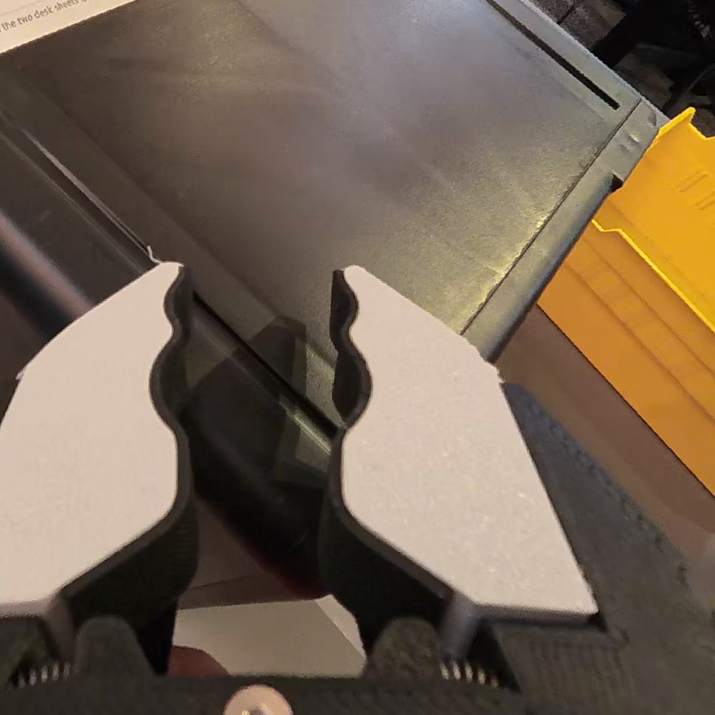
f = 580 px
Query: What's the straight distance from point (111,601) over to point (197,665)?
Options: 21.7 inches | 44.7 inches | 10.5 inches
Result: 10.5 inches
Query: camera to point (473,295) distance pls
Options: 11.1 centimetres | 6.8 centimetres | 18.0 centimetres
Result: 18.0 centimetres
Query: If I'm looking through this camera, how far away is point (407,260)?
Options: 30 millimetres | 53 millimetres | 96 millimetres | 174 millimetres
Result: 174 millimetres
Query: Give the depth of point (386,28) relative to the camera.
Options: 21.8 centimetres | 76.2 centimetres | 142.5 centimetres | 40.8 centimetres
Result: 21.8 centimetres
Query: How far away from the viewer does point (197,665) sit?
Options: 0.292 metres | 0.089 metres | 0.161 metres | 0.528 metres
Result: 0.292 metres
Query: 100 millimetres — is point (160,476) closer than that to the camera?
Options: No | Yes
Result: Yes
